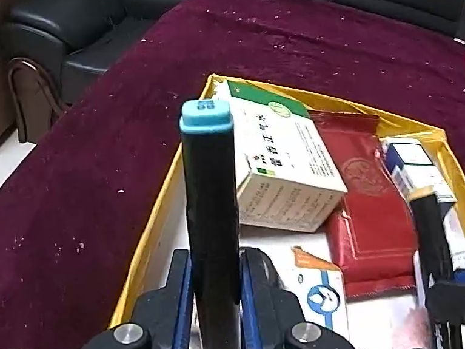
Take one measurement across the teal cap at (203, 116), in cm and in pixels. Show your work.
Physical size: about 1.2 cm
Edge pixels: (180, 118), (230, 114)
Size in the image = sqrt((230 - 180)^2 + (118 - 114)^2) = 50 px
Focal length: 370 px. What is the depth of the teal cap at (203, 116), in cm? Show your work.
Distance = focal length * physical size / size in the image = 370 * 1.2 / 50 = 8.9 cm
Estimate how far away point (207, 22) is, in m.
0.503
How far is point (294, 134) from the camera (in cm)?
24.5
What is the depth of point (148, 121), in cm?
31.4
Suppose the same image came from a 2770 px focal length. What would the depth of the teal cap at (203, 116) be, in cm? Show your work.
Distance = focal length * physical size / size in the image = 2770 * 1.2 / 50 = 66.5 cm
